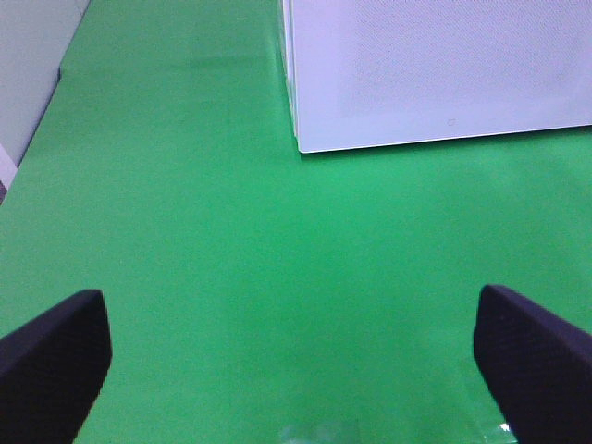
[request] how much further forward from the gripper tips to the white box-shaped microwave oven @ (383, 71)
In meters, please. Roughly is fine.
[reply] Still 0.41 m.
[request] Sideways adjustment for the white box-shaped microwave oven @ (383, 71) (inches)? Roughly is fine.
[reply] It's 4 in right.
